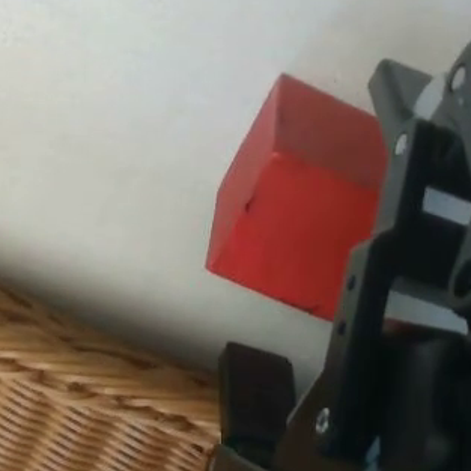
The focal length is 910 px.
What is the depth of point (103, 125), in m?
0.305
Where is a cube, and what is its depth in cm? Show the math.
Location: (297, 217)
Opposite edges: (258, 291), (342, 102)
Apparent size = √((342 - 258)² + (291 - 102)²) = 207 px
Physical size ≈ 6.5 cm
Depth = focal length · physical size / apparent size = 910 · 6.5 / 207 = 28.6 cm
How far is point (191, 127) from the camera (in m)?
0.303
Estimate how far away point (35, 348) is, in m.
0.303
